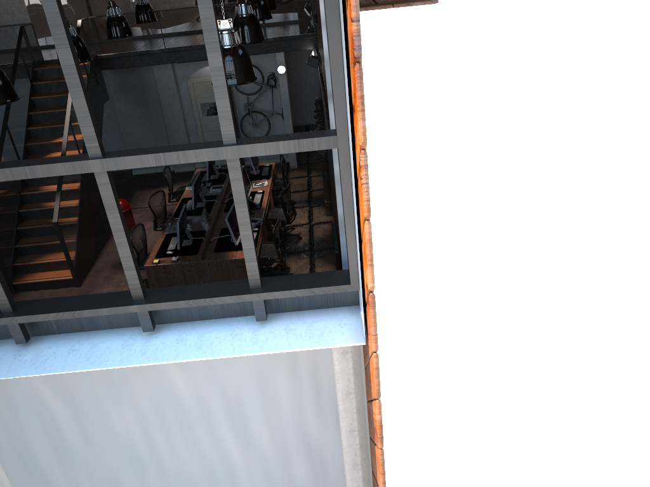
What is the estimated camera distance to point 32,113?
35.7ft

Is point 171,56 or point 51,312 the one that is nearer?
point 51,312

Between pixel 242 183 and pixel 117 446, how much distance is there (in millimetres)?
2391

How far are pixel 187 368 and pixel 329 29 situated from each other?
234cm

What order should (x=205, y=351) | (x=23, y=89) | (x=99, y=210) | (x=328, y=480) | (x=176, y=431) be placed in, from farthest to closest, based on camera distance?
(x=99, y=210), (x=23, y=89), (x=328, y=480), (x=176, y=431), (x=205, y=351)

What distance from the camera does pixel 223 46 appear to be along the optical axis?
5.17 m

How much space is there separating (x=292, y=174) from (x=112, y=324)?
34.9ft

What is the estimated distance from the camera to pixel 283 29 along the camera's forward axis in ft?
37.9

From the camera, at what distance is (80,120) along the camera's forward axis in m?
2.51

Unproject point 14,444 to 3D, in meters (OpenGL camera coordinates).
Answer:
(-2.16, -1.40, -3.92)

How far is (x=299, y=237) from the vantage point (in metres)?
10.6

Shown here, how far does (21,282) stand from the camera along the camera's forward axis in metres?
9.70

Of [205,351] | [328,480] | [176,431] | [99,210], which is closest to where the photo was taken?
[205,351]

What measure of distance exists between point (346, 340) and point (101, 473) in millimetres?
2403

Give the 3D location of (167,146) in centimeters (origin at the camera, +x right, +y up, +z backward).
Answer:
(-74, 45, -264)

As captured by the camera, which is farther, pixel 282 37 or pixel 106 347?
pixel 282 37

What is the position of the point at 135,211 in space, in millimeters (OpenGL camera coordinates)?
(-4188, 709, -12443)

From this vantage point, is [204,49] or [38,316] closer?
[38,316]

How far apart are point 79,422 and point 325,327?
79.8 inches

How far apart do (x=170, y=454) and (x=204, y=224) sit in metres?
6.18

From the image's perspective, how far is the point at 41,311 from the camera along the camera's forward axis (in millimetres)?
2955

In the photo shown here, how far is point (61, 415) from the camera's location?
3801 millimetres

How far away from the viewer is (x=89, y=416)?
382 cm
